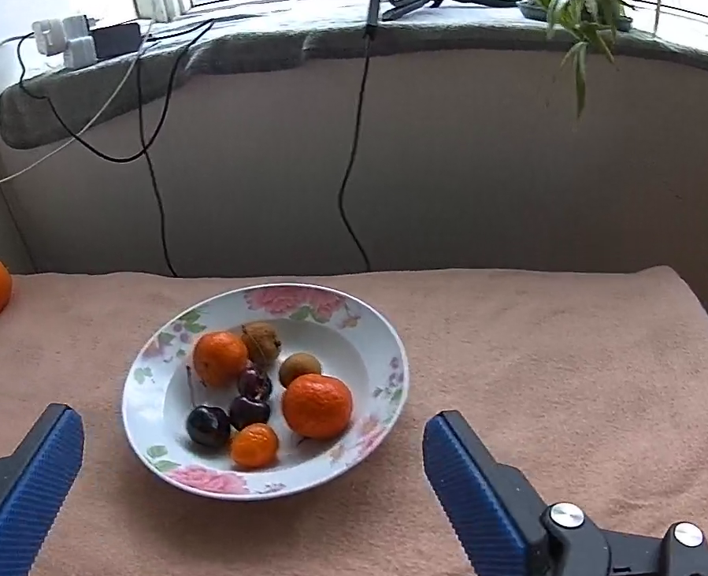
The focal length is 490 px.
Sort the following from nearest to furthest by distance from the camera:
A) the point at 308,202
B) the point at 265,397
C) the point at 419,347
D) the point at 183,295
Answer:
the point at 265,397 < the point at 419,347 < the point at 183,295 < the point at 308,202

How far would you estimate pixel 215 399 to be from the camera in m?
0.31

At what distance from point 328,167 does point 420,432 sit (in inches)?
12.35

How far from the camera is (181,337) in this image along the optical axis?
0.33 metres

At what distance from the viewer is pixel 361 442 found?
0.825 ft

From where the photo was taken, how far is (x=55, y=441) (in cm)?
8.7

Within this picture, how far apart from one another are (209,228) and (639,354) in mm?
468

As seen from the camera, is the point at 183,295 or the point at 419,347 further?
the point at 183,295

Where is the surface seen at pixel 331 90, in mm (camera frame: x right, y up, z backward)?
(-16, 198, -460)

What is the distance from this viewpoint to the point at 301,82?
17.98 inches

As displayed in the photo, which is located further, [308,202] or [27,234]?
[27,234]

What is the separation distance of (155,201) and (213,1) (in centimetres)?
85.9

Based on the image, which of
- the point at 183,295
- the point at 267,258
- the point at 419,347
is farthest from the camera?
the point at 267,258

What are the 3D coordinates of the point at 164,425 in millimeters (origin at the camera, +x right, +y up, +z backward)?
(-113, -85, -272)

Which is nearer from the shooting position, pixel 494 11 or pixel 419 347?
pixel 419 347

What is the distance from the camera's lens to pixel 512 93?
45.2cm

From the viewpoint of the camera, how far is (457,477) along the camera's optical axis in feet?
0.32

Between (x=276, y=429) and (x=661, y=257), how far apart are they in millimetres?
538

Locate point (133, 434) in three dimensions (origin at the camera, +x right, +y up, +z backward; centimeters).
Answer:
(-12.4, -8.6, -25.0)

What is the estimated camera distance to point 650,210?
512 mm

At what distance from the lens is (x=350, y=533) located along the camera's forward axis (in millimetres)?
232

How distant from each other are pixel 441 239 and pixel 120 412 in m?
0.38

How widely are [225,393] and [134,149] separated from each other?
342 mm
